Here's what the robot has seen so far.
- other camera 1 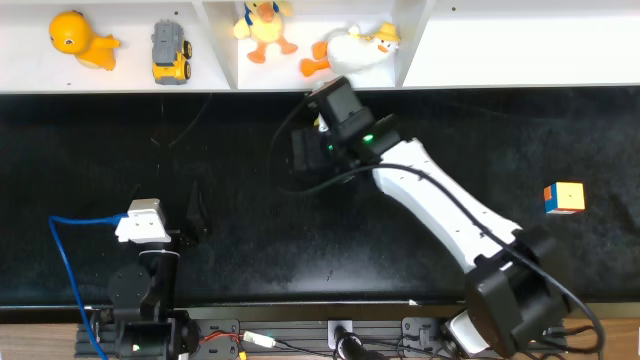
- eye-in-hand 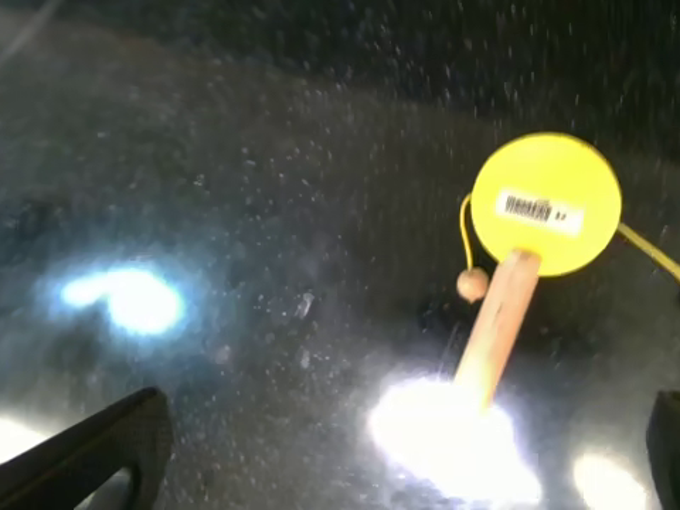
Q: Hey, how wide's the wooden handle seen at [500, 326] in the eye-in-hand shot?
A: Approximately 0.6 in
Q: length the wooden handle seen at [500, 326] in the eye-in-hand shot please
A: Approximately 2.1 in
